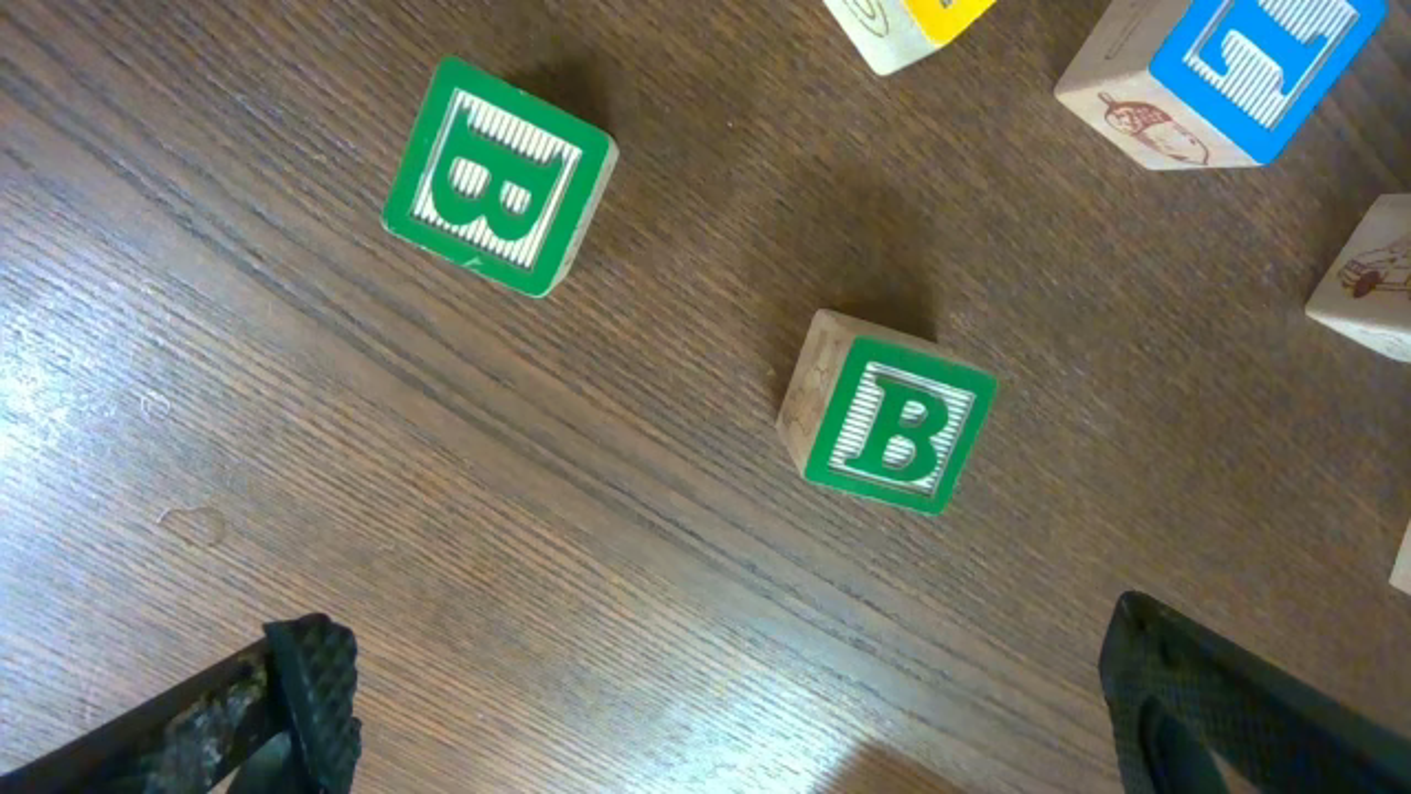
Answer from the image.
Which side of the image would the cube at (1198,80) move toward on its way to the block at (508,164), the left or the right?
Left.
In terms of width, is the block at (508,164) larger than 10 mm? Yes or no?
Yes.
